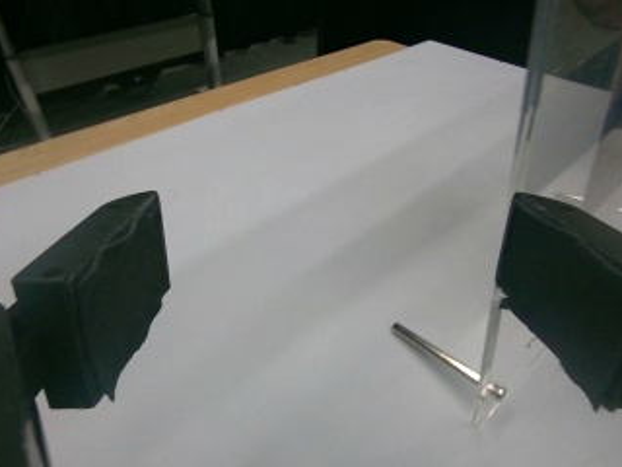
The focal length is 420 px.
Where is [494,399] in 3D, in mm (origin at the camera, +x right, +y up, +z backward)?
(98, -89, -226)

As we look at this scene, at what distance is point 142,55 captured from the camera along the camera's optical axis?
5.675 ft

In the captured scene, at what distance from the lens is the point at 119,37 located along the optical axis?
1.635 m

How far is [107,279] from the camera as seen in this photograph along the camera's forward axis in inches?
2.84

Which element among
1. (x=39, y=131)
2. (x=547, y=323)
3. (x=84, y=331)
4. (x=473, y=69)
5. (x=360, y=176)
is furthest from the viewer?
(x=39, y=131)

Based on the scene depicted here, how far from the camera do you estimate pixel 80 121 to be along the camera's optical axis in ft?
6.140

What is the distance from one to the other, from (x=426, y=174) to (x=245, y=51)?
2.433 m

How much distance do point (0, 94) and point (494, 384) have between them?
199.9cm

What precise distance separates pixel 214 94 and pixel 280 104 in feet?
0.388

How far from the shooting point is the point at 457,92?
541mm

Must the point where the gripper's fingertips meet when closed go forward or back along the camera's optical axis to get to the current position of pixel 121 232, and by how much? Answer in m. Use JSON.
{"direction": "back", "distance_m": 0.029}

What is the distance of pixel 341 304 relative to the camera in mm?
272

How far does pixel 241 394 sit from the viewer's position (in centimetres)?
22.4

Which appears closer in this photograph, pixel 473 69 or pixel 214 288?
pixel 214 288

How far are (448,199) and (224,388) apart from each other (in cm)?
24.2

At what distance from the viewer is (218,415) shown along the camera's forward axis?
215 mm

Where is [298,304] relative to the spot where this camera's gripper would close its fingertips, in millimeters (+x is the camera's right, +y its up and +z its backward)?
(-12, -50, -164)

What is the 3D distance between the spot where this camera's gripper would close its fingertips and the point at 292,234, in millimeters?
216

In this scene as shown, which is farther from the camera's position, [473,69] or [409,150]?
[473,69]

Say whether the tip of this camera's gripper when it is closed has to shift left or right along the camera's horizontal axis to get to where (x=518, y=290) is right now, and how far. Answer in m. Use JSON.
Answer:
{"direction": "right", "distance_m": 0.043}

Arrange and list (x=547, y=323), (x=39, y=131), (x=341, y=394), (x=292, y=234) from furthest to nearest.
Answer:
(x=39, y=131)
(x=292, y=234)
(x=341, y=394)
(x=547, y=323)

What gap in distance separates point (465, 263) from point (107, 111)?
6.694ft

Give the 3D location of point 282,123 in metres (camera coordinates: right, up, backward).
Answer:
(-0.031, 0.121, -0.464)

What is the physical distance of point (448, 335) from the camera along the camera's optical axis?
0.256m

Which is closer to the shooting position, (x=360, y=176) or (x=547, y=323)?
(x=547, y=323)

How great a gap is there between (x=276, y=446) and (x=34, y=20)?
2031 mm

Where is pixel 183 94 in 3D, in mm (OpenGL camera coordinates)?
(-639, 696, -2101)
